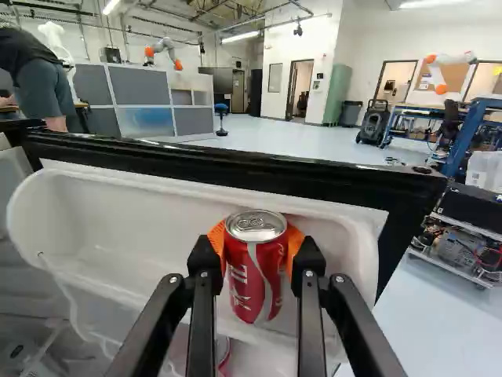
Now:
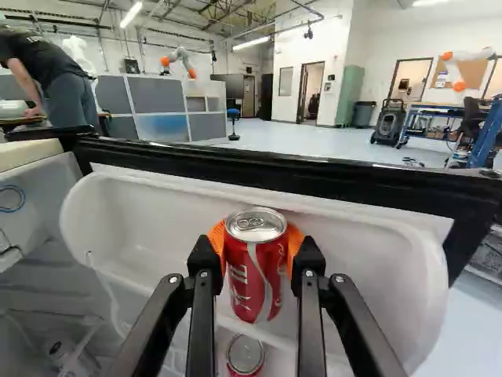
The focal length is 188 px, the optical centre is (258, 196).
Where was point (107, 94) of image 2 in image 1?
[86, 84]
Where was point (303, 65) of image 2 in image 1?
[292, 62]
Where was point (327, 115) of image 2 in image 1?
[315, 114]
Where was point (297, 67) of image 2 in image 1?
[287, 64]
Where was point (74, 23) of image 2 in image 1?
[53, 8]
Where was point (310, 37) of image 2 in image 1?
[299, 34]
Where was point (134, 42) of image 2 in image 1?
[118, 30]
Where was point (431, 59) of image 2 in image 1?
[416, 61]
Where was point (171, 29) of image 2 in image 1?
[157, 18]
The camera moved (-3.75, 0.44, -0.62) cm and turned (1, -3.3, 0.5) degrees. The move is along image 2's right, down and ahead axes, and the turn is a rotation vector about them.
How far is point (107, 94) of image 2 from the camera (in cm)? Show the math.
Same point in image 1: (86, 84)
Lens distortion: small
With the camera's turn undone = (86, 84) rotated by (-1, 3.3, -0.5) degrees = (106, 95)
Disparity in x = 106 - 107 = -1 px, too small to triangulate
Depth ≈ 265.9 cm
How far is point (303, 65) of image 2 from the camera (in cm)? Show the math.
Same point in image 1: (292, 62)
Lens distortion: small
With the camera's turn undone = (292, 62) rotated by (-1, 3.3, -0.5) degrees = (302, 65)
Disparity in x = 302 - 303 = -1 px, too small to triangulate
Depth ≈ 678.9 cm
